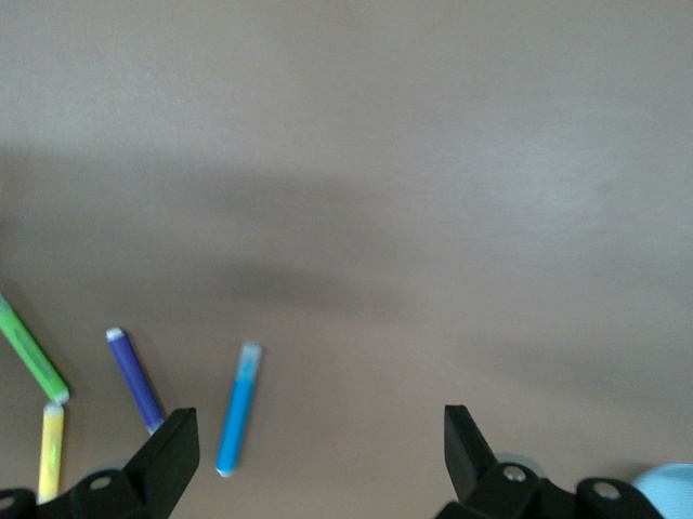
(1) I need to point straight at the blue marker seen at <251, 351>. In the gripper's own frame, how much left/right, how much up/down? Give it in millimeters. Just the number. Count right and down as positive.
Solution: -74, 45
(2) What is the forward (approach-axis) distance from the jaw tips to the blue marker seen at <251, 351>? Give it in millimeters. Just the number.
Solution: 206
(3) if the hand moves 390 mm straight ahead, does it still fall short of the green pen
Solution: no
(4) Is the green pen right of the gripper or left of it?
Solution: left
